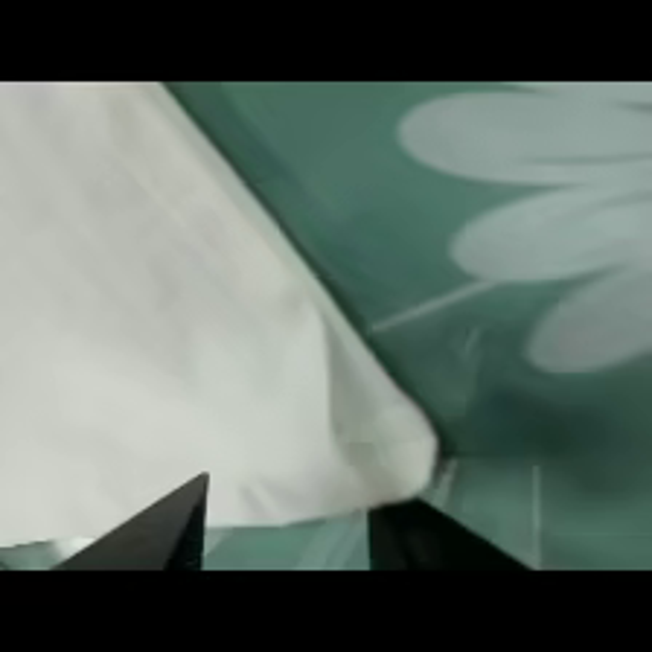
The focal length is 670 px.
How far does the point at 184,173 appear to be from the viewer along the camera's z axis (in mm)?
151

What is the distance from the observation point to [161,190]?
6.22 inches

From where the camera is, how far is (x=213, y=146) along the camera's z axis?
143mm

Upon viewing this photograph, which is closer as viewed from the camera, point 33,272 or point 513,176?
point 513,176

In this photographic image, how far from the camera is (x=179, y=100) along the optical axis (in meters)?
0.140

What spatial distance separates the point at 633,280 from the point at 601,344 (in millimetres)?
15

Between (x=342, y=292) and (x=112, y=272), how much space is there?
2.74 inches

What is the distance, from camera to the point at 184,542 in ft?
0.520

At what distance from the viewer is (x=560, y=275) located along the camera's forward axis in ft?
0.398

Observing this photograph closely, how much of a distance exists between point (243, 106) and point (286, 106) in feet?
0.033

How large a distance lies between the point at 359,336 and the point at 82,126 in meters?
0.082

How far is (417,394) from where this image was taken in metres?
0.158

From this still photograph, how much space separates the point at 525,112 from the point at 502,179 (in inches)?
0.46

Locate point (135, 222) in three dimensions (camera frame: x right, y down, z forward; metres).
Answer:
(-0.037, -0.035, 0.169)

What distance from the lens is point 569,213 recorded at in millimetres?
114

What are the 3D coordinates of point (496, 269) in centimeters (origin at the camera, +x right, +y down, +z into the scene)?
(4.0, -1.8, 12.7)

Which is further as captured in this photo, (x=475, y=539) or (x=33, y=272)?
(x=33, y=272)

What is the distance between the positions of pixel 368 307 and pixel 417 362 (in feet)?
0.056

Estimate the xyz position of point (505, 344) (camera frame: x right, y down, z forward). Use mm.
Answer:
(45, -4, 137)

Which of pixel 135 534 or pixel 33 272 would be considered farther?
pixel 33 272

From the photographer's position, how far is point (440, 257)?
13.1 centimetres
